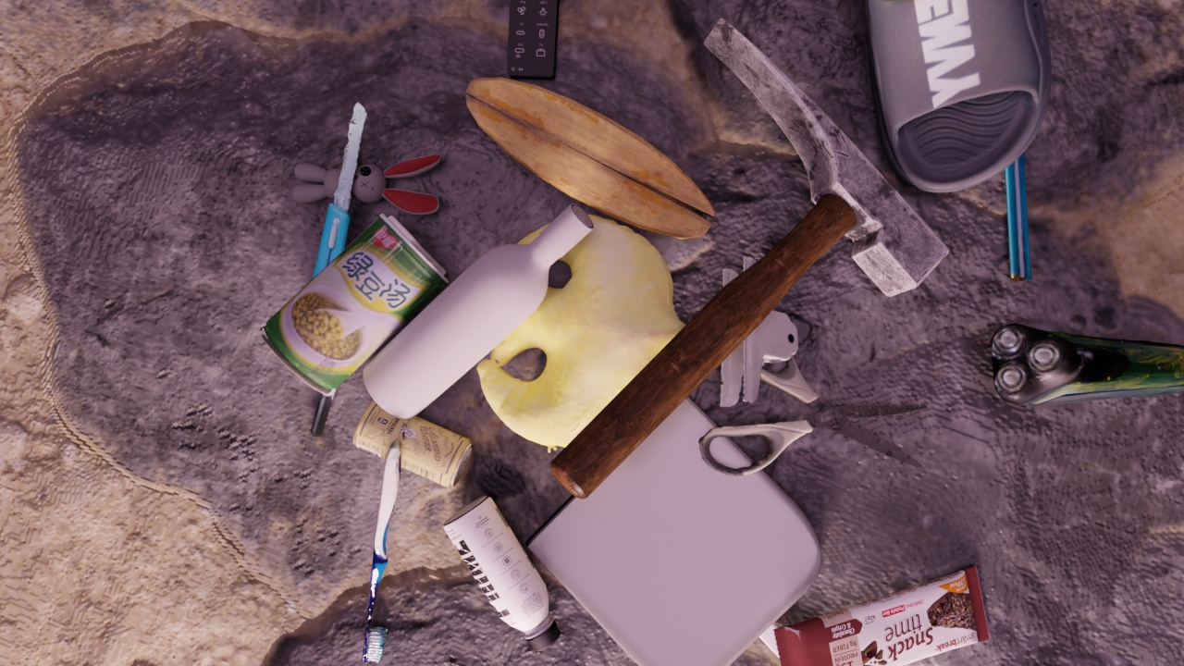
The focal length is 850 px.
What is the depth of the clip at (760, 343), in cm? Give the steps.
Edge pixels: (732, 269), (729, 406)
True size across the line of sight ~ 9.6 cm
Size in pixels = sqrt((732 - 729)**2 + (406 - 269)**2) = 137 px
Distance from the camera = focal length * true size / size in pixels = 850 * 9.6 / 137 = 59.6 cm
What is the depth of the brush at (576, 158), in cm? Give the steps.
Edge pixels: (466, 89), (710, 225)
True size across the line of sight ~ 19.7 cm
Size in pixels = sqrt((710 - 466)**2 + (225 - 89)**2) = 279 px
Distance from the camera = focal length * true size / size in pixels = 850 * 19.7 / 279 = 60.0 cm
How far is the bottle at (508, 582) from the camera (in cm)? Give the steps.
Edge pixels: (463, 507), (550, 646)
True size across the line of sight ~ 11.9 cm
Size in pixels = sqrt((550 - 463)**2 + (646 - 507)**2) = 164 px
Distance from the camera = focal length * true size / size in pixels = 850 * 11.9 / 164 = 61.7 cm
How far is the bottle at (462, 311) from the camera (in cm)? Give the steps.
Edge pixels: (376, 402), (586, 212)
True size across the line of sight ~ 19.3 cm
Size in pixels = sqrt((586 - 376)**2 + (402 - 212)**2) = 283 px
Distance from the camera = focal length * true size / size in pixels = 850 * 19.3 / 283 = 58.0 cm
